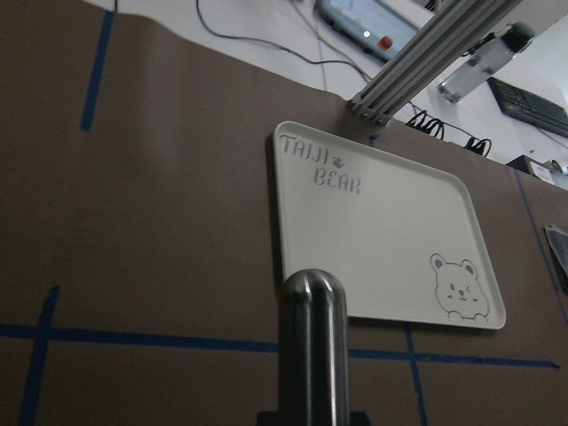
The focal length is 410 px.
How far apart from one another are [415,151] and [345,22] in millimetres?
432

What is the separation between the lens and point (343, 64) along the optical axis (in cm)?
89.3

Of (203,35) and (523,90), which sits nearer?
(203,35)

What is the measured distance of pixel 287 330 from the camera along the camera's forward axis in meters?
0.119

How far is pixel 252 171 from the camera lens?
50.3cm

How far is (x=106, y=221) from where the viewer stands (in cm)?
38.7

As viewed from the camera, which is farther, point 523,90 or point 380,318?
point 523,90

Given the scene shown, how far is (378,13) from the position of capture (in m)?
1.070

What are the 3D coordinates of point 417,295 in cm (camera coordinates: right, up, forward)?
(17.9, -10.7, 55.6)

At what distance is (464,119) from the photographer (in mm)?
1106

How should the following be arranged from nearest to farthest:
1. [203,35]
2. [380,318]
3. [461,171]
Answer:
[380,318]
[203,35]
[461,171]

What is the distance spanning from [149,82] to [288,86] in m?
0.210

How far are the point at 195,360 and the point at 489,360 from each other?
0.423 m

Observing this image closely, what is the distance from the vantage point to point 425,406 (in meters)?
0.484

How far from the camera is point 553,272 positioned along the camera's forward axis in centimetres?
77.1

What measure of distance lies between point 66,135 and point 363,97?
43.0 centimetres

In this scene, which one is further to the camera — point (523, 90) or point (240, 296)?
point (523, 90)

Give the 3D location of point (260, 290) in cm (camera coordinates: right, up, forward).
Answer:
(-2.5, -8.0, 43.8)

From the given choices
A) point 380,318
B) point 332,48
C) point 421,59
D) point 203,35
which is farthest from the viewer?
point 332,48

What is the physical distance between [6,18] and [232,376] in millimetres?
430

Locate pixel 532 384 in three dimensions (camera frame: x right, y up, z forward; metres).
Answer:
(0.363, -0.248, 0.600)

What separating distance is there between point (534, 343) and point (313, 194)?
17.14 inches

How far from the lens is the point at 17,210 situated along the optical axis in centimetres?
35.1
